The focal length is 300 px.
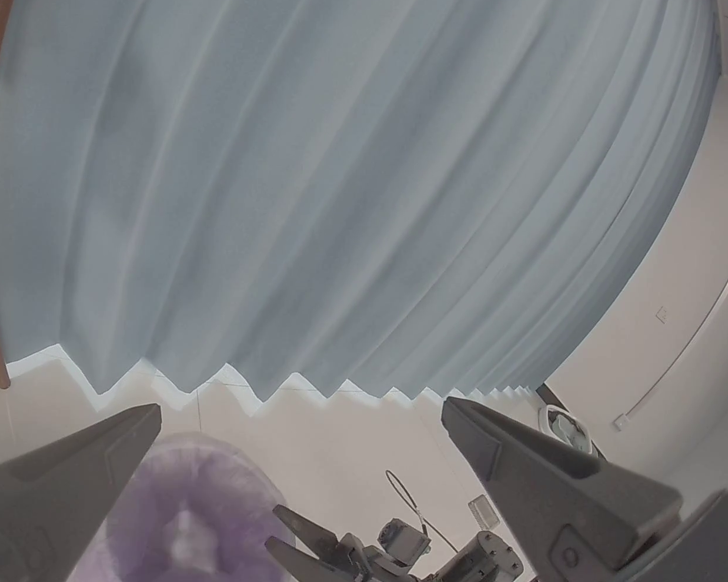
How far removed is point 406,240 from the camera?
70.5cm

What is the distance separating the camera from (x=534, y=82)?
52.0 centimetres

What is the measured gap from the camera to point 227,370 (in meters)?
0.724

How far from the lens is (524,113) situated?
0.551m

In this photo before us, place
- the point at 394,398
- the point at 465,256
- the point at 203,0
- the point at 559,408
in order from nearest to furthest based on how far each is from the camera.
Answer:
the point at 203,0, the point at 465,256, the point at 394,398, the point at 559,408

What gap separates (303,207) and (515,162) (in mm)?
464

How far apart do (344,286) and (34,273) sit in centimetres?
55.2

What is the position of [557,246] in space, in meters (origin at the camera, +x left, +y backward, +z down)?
(-0.649, -0.950, -0.132)

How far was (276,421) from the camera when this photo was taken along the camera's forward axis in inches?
28.76

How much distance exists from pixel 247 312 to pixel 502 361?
1.200m

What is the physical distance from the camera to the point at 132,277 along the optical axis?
353mm

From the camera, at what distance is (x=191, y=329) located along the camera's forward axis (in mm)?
509

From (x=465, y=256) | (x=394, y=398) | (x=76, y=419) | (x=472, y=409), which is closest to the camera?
(x=472, y=409)

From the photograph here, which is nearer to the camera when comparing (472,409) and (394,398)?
(472,409)

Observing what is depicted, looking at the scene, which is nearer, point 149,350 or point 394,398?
point 149,350

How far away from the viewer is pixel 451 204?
0.654 m

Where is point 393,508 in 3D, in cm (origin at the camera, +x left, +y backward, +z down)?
(-9.8, -71.9, 56.4)

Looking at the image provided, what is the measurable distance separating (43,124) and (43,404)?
50.4 centimetres

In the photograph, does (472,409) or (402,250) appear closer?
(472,409)

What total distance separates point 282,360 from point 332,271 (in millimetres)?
240

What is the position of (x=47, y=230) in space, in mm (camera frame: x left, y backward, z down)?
(463, -291, -79)

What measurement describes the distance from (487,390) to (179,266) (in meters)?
1.530

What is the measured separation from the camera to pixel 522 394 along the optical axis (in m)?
1.953
